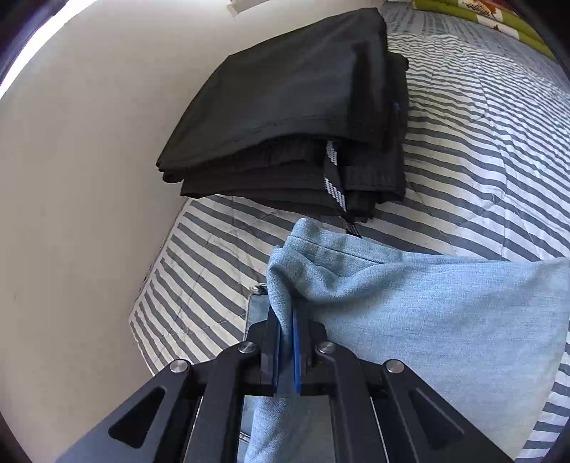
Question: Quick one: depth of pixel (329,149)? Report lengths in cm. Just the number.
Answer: 13.3

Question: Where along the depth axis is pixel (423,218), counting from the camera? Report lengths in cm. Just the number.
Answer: 17.2

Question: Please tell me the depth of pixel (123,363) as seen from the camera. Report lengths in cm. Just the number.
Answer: 30.2

